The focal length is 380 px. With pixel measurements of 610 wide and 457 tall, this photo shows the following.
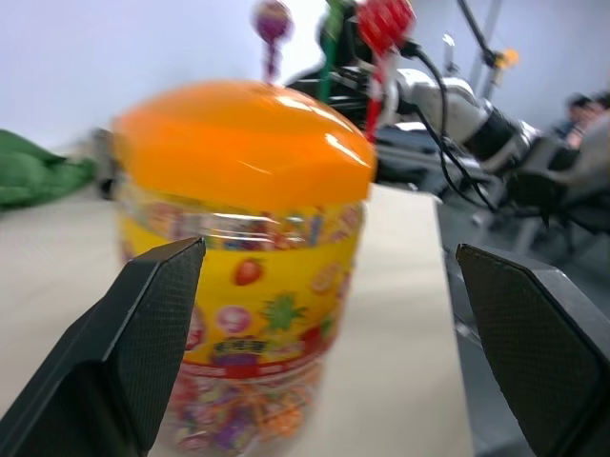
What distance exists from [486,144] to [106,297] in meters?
0.45

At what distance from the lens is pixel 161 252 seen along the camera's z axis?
83 mm

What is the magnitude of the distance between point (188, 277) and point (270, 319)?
0.232 ft

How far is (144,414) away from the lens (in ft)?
0.21

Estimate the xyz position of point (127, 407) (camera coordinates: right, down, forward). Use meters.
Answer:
(-0.029, 0.029, 0.060)

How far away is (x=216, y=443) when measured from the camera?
0.20 meters

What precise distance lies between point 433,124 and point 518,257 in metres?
0.37

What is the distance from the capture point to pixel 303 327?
165mm

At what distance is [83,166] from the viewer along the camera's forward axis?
0.60m

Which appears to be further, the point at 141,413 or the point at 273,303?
the point at 273,303

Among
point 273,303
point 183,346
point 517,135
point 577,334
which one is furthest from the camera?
point 517,135

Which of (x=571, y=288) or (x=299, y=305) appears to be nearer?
(x=571, y=288)

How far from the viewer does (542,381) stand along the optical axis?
6.8cm

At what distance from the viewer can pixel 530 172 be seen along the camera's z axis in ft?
1.36

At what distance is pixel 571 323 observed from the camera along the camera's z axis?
0.06 metres

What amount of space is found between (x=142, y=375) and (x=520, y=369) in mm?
72

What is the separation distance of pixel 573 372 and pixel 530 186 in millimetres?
421

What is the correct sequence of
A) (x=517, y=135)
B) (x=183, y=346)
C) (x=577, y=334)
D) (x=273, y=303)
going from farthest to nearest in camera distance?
(x=517, y=135)
(x=273, y=303)
(x=183, y=346)
(x=577, y=334)

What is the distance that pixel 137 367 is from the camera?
0.06 meters

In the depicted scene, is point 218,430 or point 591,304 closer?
point 591,304

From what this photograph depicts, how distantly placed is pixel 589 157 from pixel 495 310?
393 millimetres

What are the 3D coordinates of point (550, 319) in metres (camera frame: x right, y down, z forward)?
(0.043, 0.016, 0.066)

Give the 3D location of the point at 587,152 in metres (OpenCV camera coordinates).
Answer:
(0.288, -0.079, 0.378)
